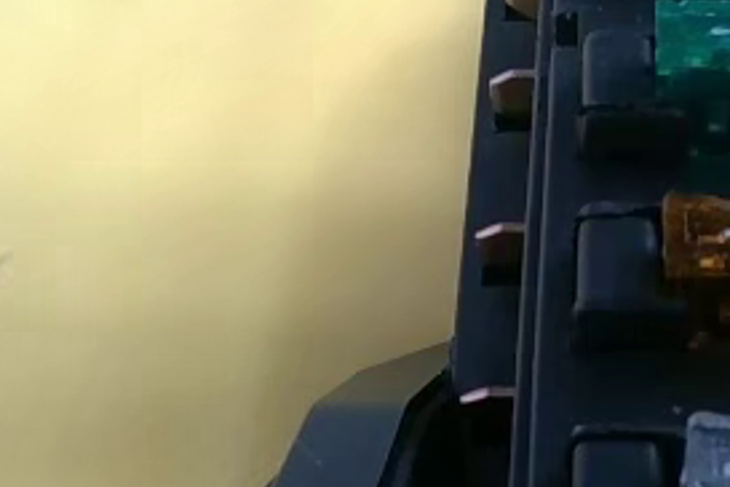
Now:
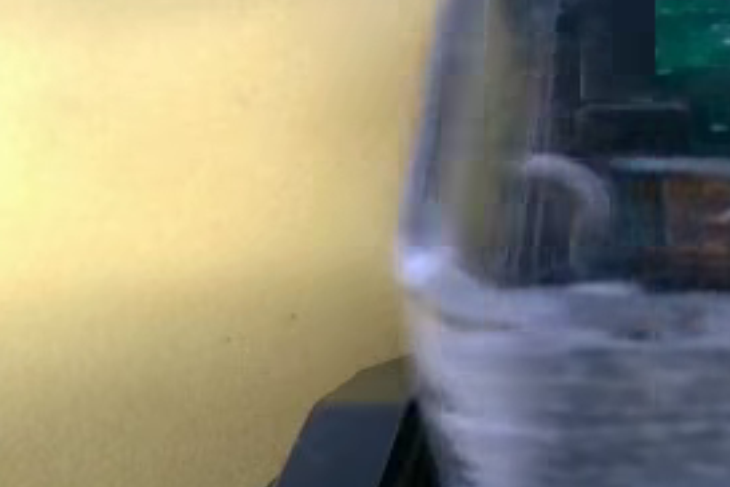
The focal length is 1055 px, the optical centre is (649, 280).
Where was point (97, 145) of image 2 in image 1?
[145, 31]
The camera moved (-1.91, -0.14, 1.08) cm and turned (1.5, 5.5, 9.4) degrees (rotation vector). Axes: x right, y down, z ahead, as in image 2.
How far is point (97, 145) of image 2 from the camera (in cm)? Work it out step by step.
In image 1: (145, 31)
Lens distortion: small
Without the rotation = (145, 31) rotated by (-1.5, -5.5, -9.4) degrees = (-17, 145)
Parallax in x = -17 − 97 = -114 px
Pixels from centre = -17 − 649 = -666 px
Depth = (focal length × move right − pixels from centre × move ahead) ÷ parallax = (1055 × (-1.91) − (-666) × 1.08) ÷ (-114) = (-2015.05 − (-719.28)) ÷ (-114) = -1295.77 ÷ (-114) = 11.4 cm
